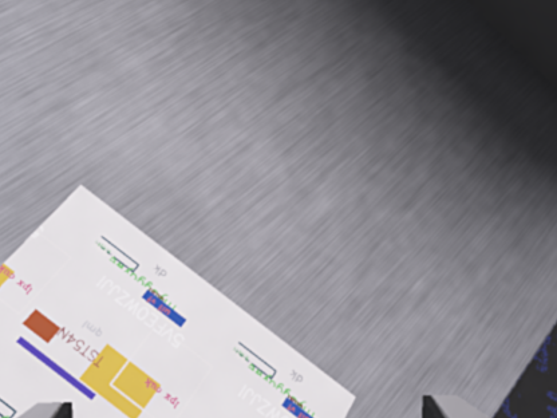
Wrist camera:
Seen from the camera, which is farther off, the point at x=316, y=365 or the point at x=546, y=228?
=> the point at x=546, y=228
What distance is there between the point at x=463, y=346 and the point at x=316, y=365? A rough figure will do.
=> 4 in
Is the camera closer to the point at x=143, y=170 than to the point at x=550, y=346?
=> yes
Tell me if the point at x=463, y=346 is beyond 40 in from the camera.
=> no
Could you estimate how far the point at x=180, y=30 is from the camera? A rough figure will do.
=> 19 in
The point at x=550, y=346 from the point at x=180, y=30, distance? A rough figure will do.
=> 50 in
